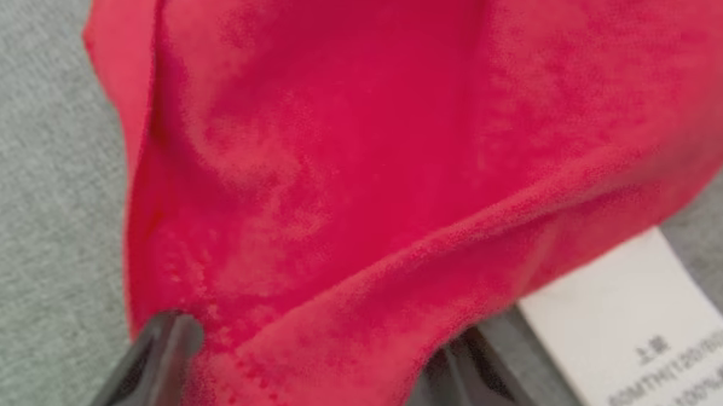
At what distance from the camera does pixel <632, 199> appear in millimeters? Format: JSON
=> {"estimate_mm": 97}
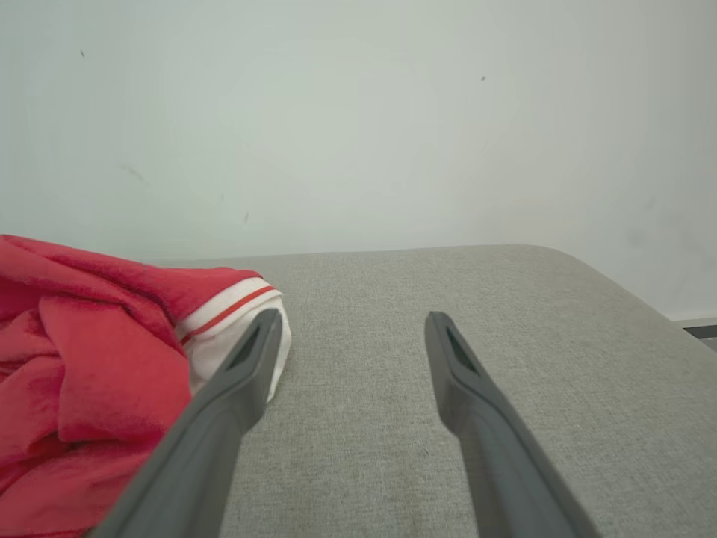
At what distance from the camera does pixel <68, 401> appear in millimeters? Format: JSON
=> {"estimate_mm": 149}
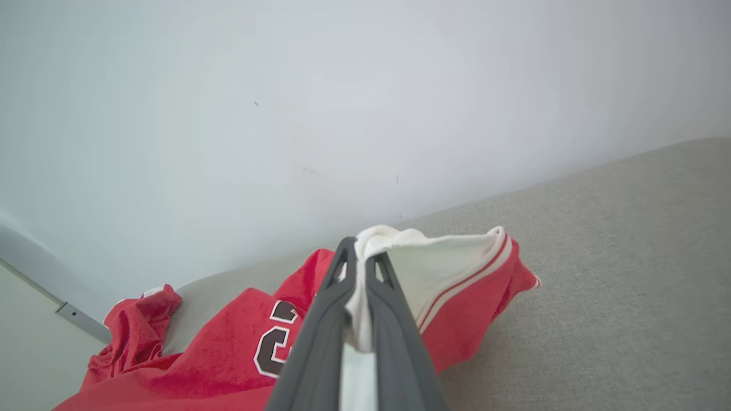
At what distance from the camera does pixel <196, 295> appear in millimeters? Format: JSON
=> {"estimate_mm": 502}
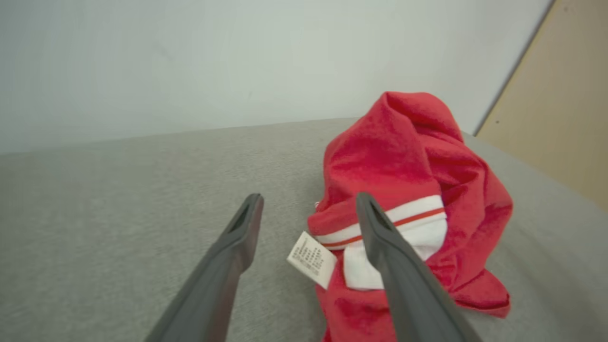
At what distance from the camera does pixel <120, 235> appear in millimeters? Format: JSON
=> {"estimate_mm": 168}
